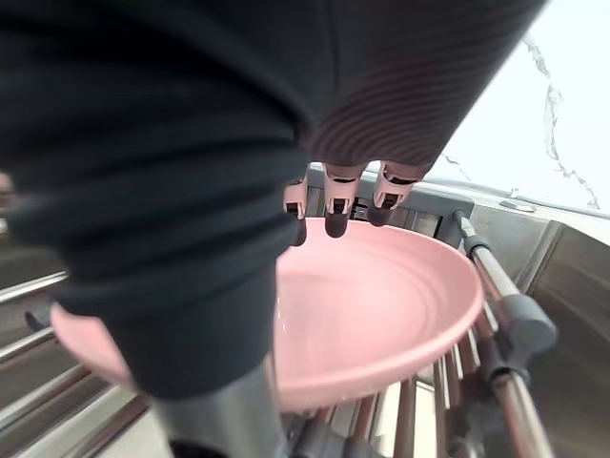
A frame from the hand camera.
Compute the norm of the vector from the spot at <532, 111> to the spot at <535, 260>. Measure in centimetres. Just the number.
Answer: 21.6
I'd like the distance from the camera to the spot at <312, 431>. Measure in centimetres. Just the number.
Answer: 11.1
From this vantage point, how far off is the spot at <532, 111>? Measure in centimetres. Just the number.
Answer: 35.2
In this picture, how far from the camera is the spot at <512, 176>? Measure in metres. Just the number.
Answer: 0.379
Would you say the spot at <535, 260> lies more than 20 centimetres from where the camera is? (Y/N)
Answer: Y.
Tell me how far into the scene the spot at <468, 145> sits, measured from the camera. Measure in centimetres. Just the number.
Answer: 38.5
